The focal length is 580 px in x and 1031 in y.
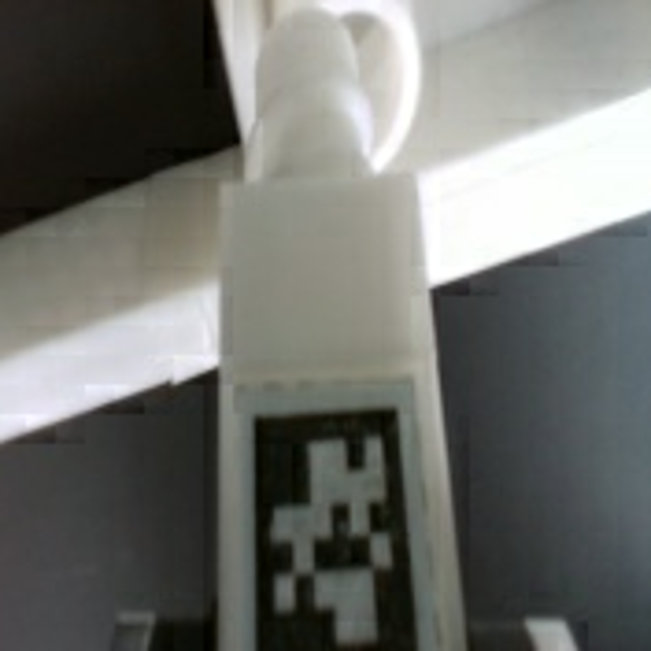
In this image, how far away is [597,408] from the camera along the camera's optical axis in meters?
0.266

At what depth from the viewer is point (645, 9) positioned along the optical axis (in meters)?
0.156

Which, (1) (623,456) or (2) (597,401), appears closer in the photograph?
(2) (597,401)

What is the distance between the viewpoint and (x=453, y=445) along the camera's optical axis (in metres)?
0.267

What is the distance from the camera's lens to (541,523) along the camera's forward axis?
0.311 metres

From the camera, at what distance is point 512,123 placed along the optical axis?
0.151m

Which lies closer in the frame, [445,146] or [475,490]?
[445,146]

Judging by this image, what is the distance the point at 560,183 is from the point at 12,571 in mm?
261

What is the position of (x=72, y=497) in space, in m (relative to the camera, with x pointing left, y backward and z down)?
(0.113, -0.255, 0.043)

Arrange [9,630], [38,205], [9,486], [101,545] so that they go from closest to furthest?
[38,205] < [9,486] < [101,545] < [9,630]

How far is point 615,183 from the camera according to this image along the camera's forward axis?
159 millimetres

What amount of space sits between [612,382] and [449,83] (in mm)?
142

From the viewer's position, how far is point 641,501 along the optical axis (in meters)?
0.312

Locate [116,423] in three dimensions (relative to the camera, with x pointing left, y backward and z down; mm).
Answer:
(85, -234, 22)

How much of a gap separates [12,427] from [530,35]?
16.4cm

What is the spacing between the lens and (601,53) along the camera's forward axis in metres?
0.154

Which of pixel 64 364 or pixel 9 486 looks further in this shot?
pixel 9 486

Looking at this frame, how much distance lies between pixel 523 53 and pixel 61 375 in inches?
5.50

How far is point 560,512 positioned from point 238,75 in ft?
0.794

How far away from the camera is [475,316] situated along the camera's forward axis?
22.6 cm

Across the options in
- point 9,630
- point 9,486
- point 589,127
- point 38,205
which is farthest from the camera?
point 9,630

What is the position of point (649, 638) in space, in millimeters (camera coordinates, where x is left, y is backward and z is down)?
(-219, -405, 119)

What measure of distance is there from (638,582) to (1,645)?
1.208 feet
